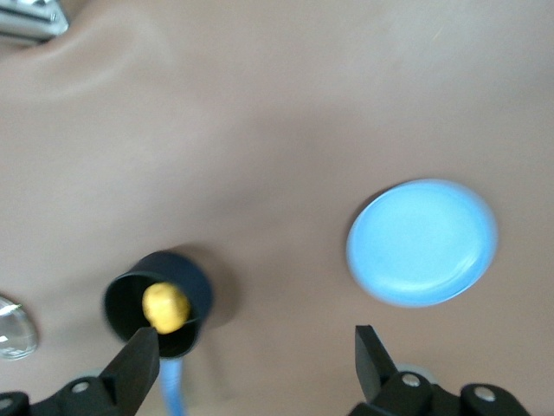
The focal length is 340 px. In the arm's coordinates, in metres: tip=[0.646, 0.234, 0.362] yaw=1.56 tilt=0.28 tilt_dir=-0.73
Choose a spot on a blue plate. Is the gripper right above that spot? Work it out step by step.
Blue plate: pixel (421, 243)
Spot straight below the gripper: (314, 172)
Offset right in the image ~ 0.165 m
Offset up in the image ~ -0.100 m
Image right, in the arm's axes = (cos(yaw), sin(yaw)) = (cos(1.56), sin(1.56)) = (0.011, 1.000)
Image up, in the arm's axes = (-sin(yaw), cos(yaw)) = (-1.000, 0.011)
Move = offset right * image right + offset up * image up = 0.165 * (0.011, 1.000) + (-0.100) * (-1.000, 0.011) = (0.102, 0.164) m
New position = tip + move = (0.646, 0.234) + (0.102, 0.164) = (0.748, 0.398) m
Length of the move = sqrt(0.102**2 + 0.164**2) = 0.193 m
Lined up (within 0.02 m)? 0.193 >= 0.02, so no
